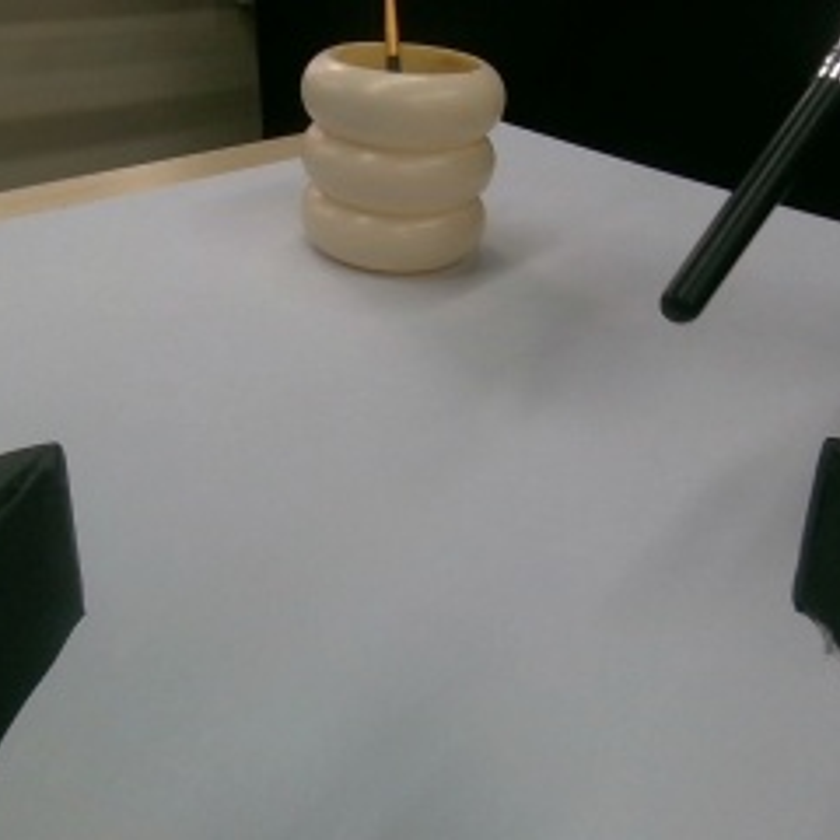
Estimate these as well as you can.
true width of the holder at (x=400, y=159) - 0.099 m
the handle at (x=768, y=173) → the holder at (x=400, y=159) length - 0.195 m
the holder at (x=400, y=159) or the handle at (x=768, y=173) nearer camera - the handle
